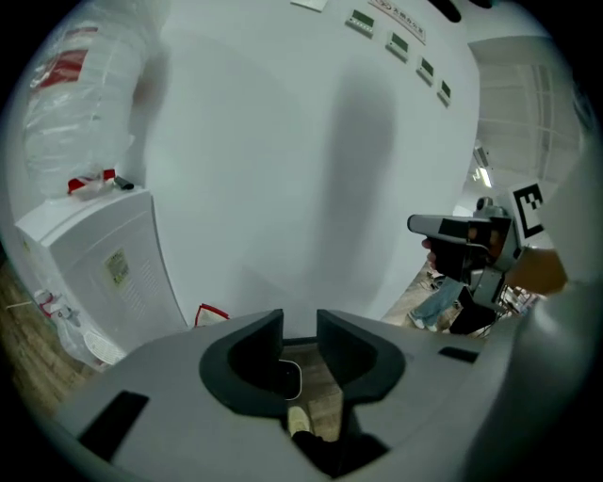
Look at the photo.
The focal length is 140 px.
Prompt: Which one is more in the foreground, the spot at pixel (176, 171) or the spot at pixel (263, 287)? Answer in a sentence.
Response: Of the spot at pixel (176, 171) and the spot at pixel (263, 287), the one in front from the camera's view is the spot at pixel (176, 171).

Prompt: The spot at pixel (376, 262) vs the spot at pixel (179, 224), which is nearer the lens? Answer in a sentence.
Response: Between the spot at pixel (179, 224) and the spot at pixel (376, 262), the nearer to the camera turns out to be the spot at pixel (179, 224).

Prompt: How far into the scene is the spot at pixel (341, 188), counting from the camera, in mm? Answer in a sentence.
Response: The distance from the camera to the spot at pixel (341, 188) is 371 mm.

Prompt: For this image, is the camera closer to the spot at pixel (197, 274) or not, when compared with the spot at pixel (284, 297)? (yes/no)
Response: yes

